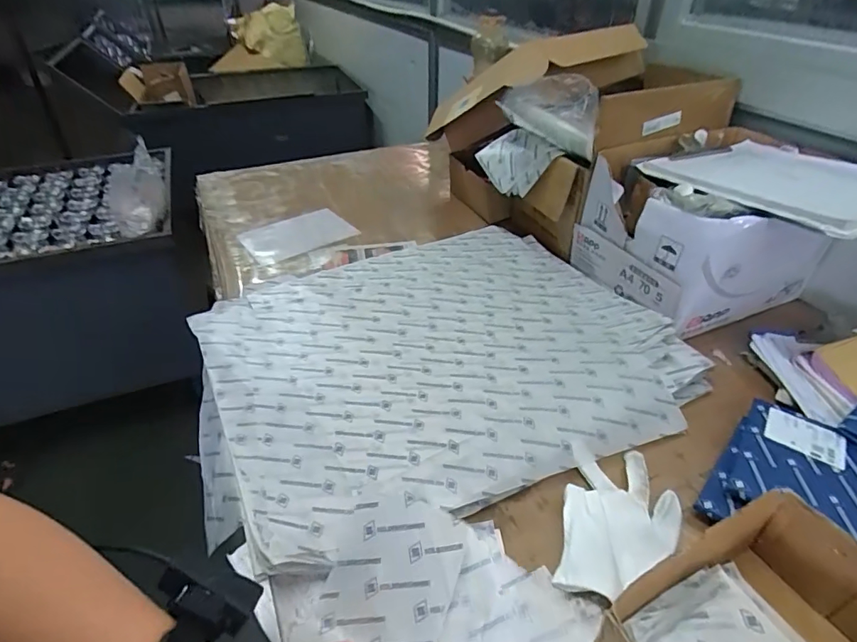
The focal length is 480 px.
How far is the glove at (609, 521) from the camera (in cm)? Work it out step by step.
Edges: (634, 450), (610, 602)
Real size ≈ 15.4 cm
Size in the image = sqrt((634 - 610)^2 + (602 - 450)^2) = 154 px
Depth = focal length * real size / size in the image = 480 * 15.4 / 154 = 48.0 cm
